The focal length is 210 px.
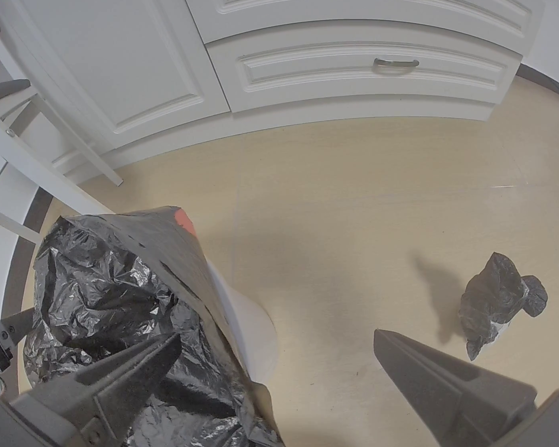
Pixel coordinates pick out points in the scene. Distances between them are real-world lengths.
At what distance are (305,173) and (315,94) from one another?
7.77 inches

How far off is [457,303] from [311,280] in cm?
27.7

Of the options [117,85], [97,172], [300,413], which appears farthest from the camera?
[97,172]

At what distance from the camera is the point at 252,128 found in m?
0.546

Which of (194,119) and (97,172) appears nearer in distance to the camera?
(194,119)

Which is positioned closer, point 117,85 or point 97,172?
point 117,85

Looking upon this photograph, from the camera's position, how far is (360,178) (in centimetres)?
43.5

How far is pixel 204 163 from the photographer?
532 mm

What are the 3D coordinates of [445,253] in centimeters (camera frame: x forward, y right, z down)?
(33.2, 31.9, 5.5)

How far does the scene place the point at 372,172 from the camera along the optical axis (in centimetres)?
43.7

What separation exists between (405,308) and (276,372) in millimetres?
244

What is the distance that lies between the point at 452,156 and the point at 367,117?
248 millimetres

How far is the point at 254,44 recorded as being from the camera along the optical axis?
1.106ft

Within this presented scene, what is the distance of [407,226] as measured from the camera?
1.212 ft

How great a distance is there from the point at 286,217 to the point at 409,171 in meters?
0.305

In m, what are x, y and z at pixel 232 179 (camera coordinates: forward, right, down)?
(0.489, -0.112, -0.107)

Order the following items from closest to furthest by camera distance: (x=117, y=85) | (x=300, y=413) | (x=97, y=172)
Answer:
(x=300, y=413), (x=117, y=85), (x=97, y=172)

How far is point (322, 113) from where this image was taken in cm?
51.0

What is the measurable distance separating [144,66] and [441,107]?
0.765 meters

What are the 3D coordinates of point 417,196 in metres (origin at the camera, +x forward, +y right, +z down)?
(0.394, 0.293, -0.060)

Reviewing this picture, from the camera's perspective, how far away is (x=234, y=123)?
1.723 feet

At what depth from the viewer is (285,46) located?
34.5cm
